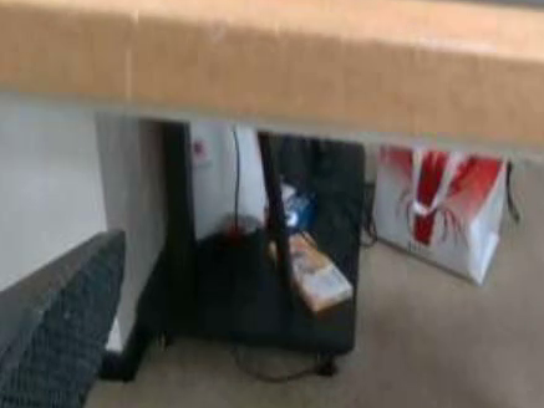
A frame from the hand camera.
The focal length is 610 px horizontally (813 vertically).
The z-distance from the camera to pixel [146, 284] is 47.9 in.
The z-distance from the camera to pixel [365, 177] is 65.4 in.
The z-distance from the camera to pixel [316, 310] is 45.8 in.
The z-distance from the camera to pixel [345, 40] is 6.2 in.
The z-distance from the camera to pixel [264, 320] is 45.4 in.
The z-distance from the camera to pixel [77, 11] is 6.7 in.
